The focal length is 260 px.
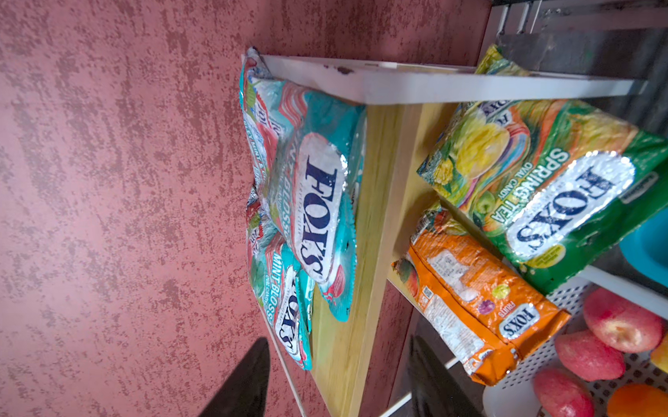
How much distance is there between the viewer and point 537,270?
22.9 cm

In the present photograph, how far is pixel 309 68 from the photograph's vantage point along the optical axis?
138 millimetres

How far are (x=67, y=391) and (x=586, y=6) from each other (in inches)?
28.73

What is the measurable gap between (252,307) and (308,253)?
265 millimetres

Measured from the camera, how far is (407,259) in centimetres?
33.0

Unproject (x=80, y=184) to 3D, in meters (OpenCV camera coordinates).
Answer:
(-0.226, -0.020, 0.236)

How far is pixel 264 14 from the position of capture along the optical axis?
25.7 cm

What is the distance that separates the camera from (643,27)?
0.26 meters

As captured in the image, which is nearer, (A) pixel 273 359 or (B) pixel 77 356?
(B) pixel 77 356

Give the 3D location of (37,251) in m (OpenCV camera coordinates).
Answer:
(-0.265, 0.036, 0.238)

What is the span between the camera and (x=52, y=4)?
0.19m

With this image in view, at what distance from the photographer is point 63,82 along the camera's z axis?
0.680 ft

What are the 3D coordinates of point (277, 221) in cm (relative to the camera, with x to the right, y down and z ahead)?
(-4.4, 0.9, 20.6)

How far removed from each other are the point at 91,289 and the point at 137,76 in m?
0.20

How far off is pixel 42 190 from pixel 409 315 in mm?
671

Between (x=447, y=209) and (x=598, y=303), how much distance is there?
19.2cm

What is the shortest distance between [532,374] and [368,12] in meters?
0.50

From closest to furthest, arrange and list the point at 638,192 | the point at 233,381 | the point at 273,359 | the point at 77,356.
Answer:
the point at 233,381 < the point at 638,192 < the point at 77,356 < the point at 273,359

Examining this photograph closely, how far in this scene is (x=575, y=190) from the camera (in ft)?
0.64

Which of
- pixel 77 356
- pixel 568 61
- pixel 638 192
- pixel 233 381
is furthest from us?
pixel 568 61

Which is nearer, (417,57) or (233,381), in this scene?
(233,381)

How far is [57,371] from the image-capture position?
285 millimetres

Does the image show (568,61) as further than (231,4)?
Yes
